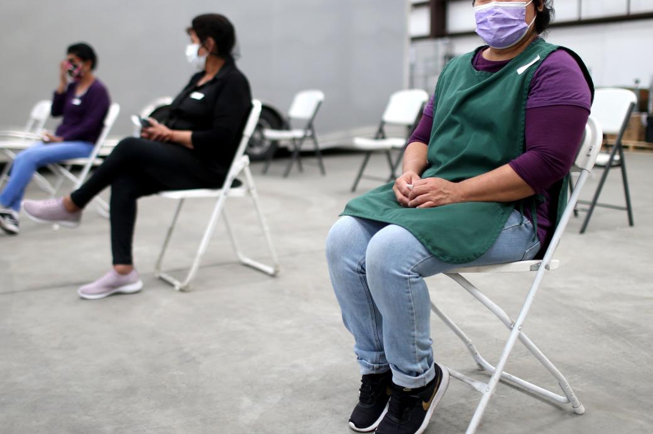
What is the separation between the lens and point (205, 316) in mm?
2715

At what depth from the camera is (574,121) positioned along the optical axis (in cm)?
161

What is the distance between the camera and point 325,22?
8.10 meters

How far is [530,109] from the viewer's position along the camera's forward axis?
1.64 meters

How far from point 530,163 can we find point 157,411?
45.9 inches

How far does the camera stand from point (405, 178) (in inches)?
70.1

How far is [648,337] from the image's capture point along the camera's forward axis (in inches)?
93.5

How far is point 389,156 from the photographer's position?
6.10 meters

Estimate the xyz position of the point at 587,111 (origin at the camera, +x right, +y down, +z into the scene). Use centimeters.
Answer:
(61, -25, 162)

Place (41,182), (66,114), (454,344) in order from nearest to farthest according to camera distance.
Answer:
(454,344) → (66,114) → (41,182)

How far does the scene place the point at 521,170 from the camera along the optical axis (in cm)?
161

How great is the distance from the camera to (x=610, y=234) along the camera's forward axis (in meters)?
4.06

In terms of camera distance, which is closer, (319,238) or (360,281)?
(360,281)

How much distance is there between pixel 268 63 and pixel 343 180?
76.0 inches

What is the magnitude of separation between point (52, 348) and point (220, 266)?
3.91ft

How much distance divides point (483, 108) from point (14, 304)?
6.97 feet

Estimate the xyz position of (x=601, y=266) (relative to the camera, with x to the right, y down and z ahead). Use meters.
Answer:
(1.32, 0.24, 3.36)

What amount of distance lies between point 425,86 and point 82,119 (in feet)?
34.7

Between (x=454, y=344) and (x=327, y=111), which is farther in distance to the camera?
(x=327, y=111)

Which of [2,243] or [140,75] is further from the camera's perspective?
[140,75]

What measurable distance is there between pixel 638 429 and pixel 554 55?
3.09ft

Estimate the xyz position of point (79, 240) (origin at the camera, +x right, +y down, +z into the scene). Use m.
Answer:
(-1.45, 0.14, 4.11)

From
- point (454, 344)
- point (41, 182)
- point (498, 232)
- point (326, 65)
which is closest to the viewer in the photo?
point (498, 232)
